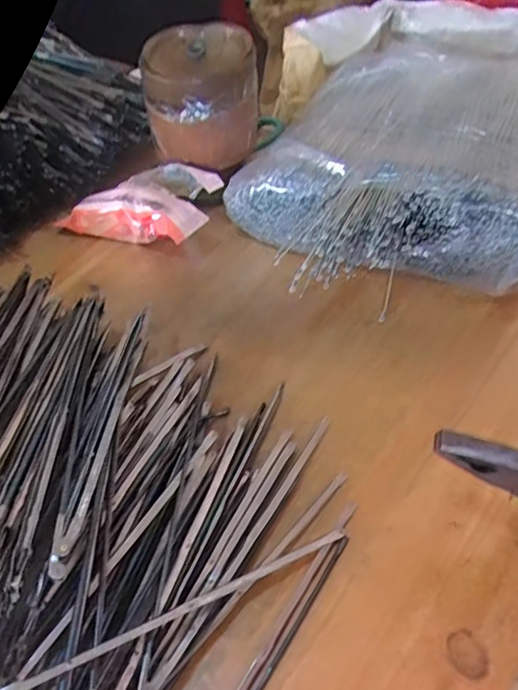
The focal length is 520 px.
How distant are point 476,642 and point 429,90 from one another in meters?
0.388

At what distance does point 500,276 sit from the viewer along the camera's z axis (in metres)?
0.371

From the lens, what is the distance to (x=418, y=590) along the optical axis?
25.4 centimetres

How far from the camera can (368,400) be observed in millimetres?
329

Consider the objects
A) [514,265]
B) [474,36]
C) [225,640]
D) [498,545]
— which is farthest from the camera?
[474,36]

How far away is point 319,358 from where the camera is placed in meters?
0.351

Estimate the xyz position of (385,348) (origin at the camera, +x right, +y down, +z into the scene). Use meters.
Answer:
(0.082, 0.004, 0.355)

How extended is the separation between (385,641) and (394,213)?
24.3cm

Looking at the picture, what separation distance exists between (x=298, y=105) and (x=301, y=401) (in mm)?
337

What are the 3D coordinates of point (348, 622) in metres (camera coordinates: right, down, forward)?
(0.043, 0.133, 0.239)

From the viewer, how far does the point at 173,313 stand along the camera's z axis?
1.261ft

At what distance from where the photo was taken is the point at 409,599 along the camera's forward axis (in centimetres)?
25.0

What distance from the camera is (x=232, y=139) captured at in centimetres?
42.8

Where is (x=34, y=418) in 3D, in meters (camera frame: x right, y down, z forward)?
(-0.112, 0.037, 0.248)

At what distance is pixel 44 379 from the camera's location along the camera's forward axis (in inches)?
10.63

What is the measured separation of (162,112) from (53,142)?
10.7 centimetres

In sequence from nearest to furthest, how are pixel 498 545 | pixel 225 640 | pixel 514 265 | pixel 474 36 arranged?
pixel 225 640, pixel 498 545, pixel 514 265, pixel 474 36

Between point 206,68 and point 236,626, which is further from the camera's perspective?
point 206,68

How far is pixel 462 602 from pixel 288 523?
9.1 cm

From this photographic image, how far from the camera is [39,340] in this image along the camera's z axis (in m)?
0.293

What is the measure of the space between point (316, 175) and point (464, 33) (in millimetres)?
323

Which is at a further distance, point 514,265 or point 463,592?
point 514,265

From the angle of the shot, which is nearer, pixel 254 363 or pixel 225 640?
pixel 225 640
